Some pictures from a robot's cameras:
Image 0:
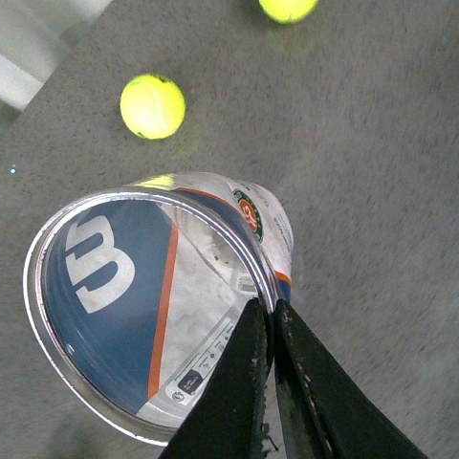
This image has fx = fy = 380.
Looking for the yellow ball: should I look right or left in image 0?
Left

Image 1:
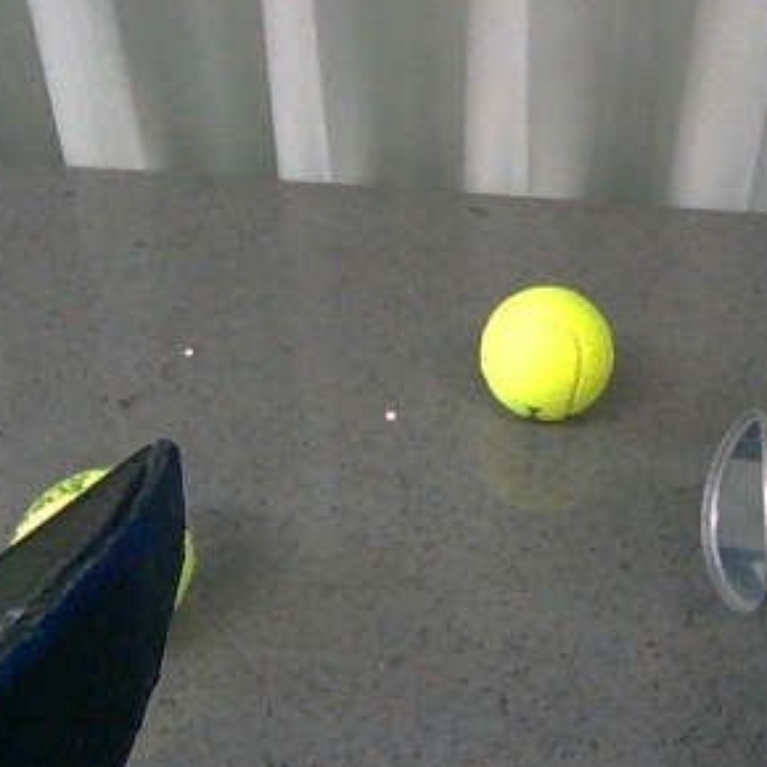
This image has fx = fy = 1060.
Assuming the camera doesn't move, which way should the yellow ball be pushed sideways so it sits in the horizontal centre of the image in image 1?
Left

